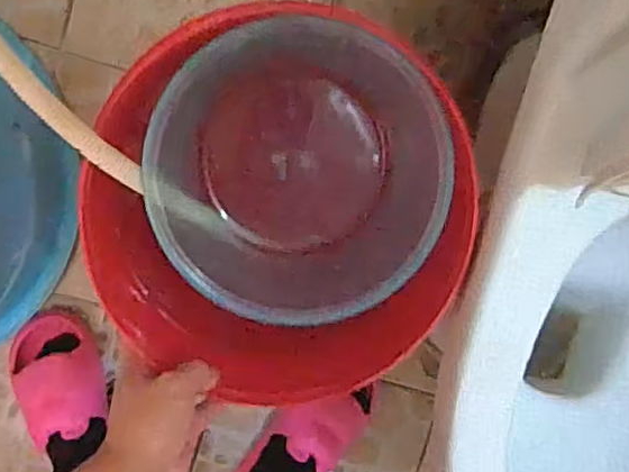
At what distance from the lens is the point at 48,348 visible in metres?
0.803

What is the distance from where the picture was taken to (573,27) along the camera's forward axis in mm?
442

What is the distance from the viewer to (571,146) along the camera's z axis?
438mm

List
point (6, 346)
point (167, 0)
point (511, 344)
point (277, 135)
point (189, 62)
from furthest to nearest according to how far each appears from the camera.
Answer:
point (6, 346) → point (167, 0) → point (277, 135) → point (511, 344) → point (189, 62)

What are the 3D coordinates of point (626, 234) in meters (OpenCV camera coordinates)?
(0.327, -0.004, 0.693)

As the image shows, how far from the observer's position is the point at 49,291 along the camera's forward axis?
80.6 centimetres

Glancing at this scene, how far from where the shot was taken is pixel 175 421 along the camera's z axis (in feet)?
1.541

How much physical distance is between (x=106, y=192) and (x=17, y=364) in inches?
15.42

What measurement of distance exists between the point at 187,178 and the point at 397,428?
0.523 m

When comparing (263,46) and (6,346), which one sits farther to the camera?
(6,346)

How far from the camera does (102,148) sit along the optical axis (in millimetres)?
448

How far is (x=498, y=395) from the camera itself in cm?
50.4

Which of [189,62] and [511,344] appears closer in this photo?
[189,62]

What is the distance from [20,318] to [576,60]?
2.236 feet

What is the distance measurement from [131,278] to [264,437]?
0.435 meters

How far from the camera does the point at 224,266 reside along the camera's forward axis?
547 millimetres

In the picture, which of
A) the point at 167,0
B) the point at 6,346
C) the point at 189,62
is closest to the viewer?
the point at 189,62

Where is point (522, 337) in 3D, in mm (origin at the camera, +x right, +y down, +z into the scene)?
(154, 74, 494)

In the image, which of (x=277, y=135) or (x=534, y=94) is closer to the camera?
(x=534, y=94)

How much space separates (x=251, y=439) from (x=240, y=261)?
1.427ft

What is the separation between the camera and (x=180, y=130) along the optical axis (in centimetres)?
52.8

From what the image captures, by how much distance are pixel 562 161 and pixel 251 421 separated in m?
0.602

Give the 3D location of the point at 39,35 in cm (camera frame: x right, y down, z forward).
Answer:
(-32.4, -23.7, 73.6)
